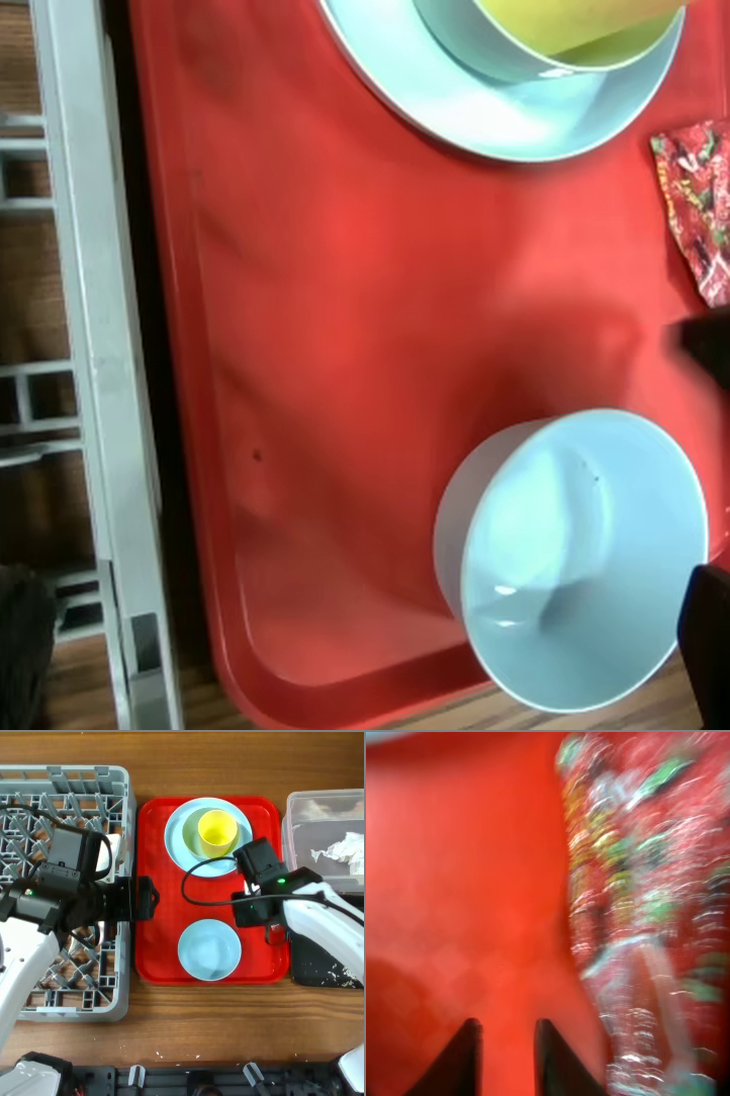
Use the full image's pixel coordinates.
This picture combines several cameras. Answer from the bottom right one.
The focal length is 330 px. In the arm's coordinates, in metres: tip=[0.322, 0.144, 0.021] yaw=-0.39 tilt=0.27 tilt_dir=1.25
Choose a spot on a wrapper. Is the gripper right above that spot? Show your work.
Wrapper: pixel (652, 934)
Where the gripper would land: (508, 992)
Gap right in the picture ≈ 0.049 m
Gap up in the picture ≈ 0.025 m
Picture right, in the arm's axes = (cos(yaw), sin(yaw)) = (cos(-0.39), sin(-0.39)) = (0.925, -0.380)
Picture up, in the arm's axes = (-sin(yaw), cos(yaw)) = (0.380, 0.925)
Move = gap right * picture right + gap up * picture up = 0.049 * (0.925, -0.380) + 0.025 * (0.380, 0.925) = (0.055, 0.005) m
Goal = tip + move = (0.322, 0.144) + (0.055, 0.005) = (0.377, 0.149) m
Length of the move = sqrt(0.055^2 + 0.005^2) = 0.055 m
Lined up (within 0.02 m)? 0.055 >= 0.02, so no
